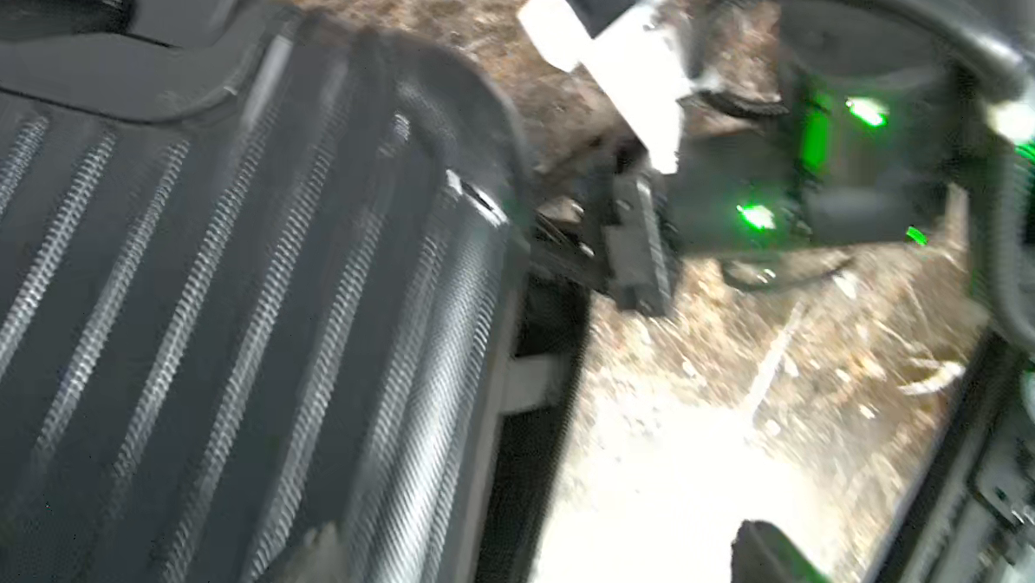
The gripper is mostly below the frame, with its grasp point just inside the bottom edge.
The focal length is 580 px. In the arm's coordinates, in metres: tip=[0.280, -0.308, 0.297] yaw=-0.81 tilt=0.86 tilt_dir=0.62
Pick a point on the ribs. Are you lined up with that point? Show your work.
Ribs: pixel (51, 270)
Going straight down, the gripper lands at: (488, 516)
Offset right in the image: about -0.119 m
Offset up in the image: about 0.058 m
Image right, in the arm's axes = (cos(yaw), sin(yaw)) = (cos(-0.81), sin(-0.81)) = (0.689, -0.724)
Image up, in the arm's axes = (-sin(yaw), cos(yaw)) = (0.724, 0.689)
Move = offset right * image right + offset up * image up = -0.119 * (0.689, -0.724) + 0.058 * (0.724, 0.689) = (-0.040, 0.126) m
Target = tip + move = (0.280, -0.308) + (-0.040, 0.126) = (0.240, -0.182) m
Distance to move = sqrt((-0.040)^2 + 0.126^2) = 0.132 m
Lined up (within 0.02 m)? 0.132 >= 0.02, so no
